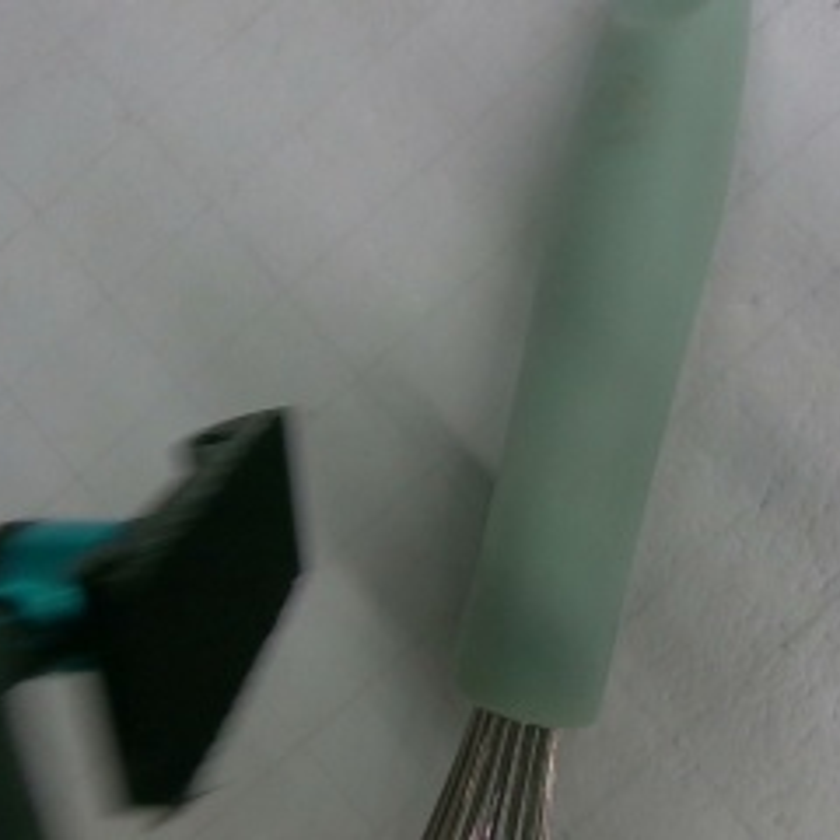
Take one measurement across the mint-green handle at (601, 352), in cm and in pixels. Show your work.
True span ≈ 2.1 cm
Endpoints: (529, 335), (675, 371)
Span in pixels = √((675 − 529)² + (371 − 335)²) = 150 px
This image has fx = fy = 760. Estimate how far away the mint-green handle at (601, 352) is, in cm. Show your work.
Distance from the camera = focal length × true span / span in pixels = 760 × 2.1 / 150 = 10.6 cm
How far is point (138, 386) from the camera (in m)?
0.13
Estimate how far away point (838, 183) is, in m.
0.12
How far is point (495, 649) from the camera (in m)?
0.10
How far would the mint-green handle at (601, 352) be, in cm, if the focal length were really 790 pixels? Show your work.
Distance from the camera = focal length × true span / span in pixels = 790 × 2.1 / 150 = 11.1 cm
